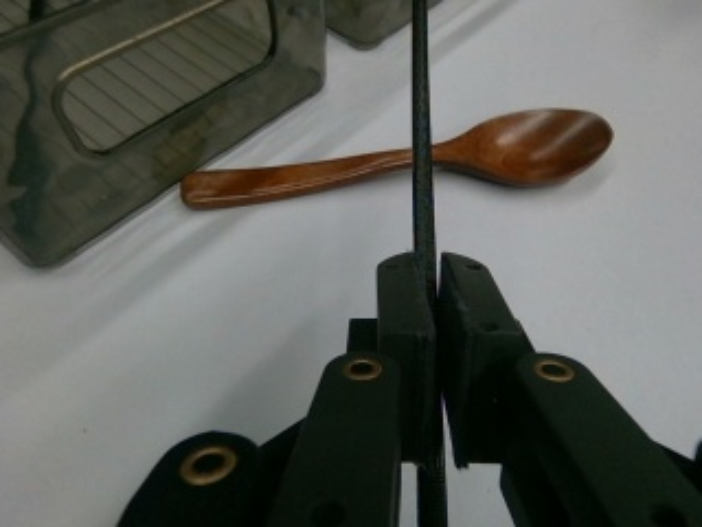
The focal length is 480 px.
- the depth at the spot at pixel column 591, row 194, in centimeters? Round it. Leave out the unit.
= 21
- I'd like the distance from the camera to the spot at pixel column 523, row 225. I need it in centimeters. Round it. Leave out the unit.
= 20
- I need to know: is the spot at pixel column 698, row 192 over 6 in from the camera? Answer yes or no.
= Yes
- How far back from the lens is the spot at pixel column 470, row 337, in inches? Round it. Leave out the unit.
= 3
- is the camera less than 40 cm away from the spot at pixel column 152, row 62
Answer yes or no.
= Yes
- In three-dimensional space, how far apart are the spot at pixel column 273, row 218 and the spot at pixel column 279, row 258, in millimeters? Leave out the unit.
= 19
